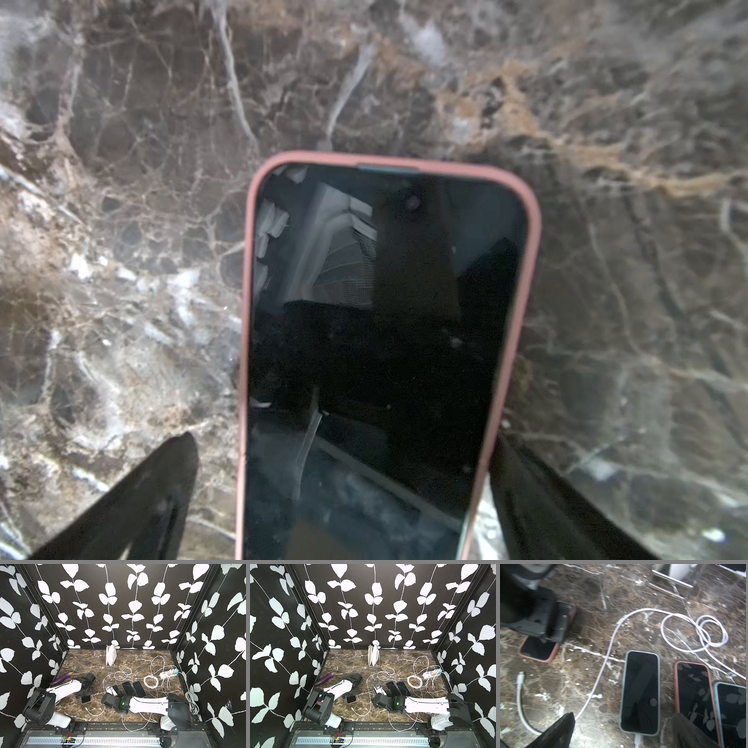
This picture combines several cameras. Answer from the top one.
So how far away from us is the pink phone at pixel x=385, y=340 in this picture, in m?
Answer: 0.092
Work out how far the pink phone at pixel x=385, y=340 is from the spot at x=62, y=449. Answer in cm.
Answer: 14.6
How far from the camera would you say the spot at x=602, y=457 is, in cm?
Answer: 9.9
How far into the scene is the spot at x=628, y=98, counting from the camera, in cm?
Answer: 8.0
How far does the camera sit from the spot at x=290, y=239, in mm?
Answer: 89
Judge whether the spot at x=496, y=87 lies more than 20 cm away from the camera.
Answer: nope
